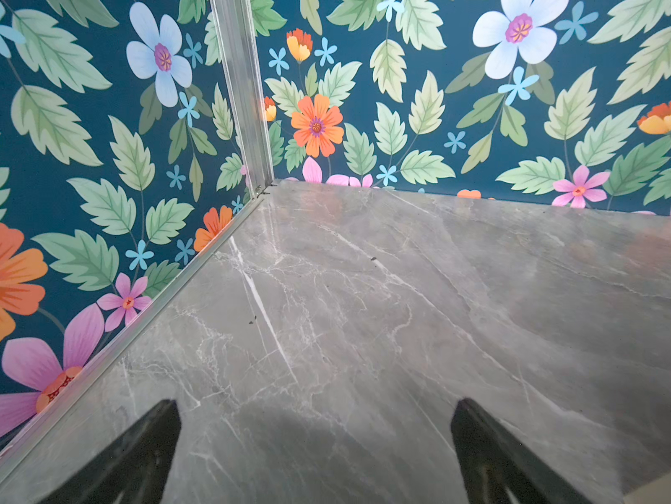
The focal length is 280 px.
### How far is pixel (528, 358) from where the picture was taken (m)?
0.217

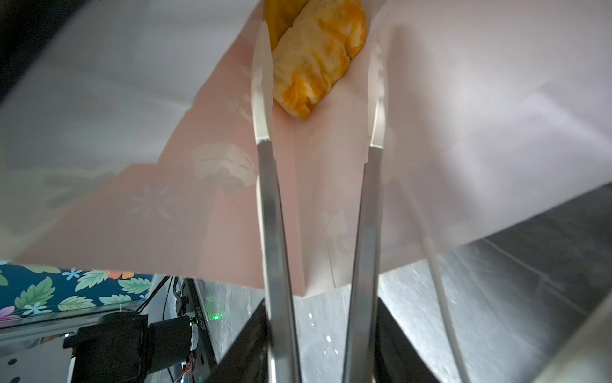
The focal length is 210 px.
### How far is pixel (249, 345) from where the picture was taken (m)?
0.066

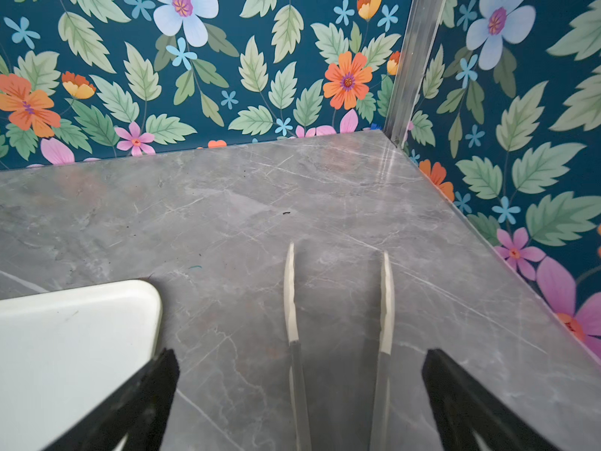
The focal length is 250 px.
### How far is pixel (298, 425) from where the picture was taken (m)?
0.176

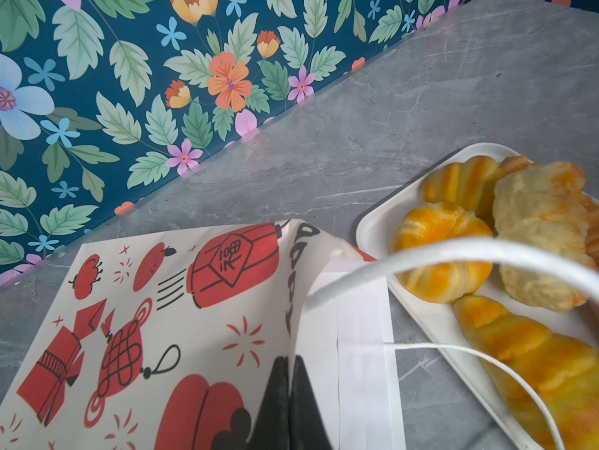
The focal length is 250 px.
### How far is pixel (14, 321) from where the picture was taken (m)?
0.332

